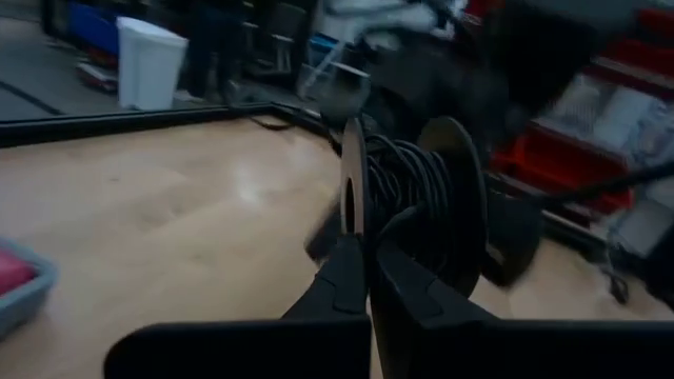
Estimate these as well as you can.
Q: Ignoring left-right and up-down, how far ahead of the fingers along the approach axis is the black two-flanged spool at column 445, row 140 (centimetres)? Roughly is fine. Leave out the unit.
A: 4
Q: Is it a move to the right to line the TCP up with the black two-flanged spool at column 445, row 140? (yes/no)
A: yes
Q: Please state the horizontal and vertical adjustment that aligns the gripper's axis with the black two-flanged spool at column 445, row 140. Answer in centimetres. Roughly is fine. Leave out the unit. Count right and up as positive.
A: (3, 3)
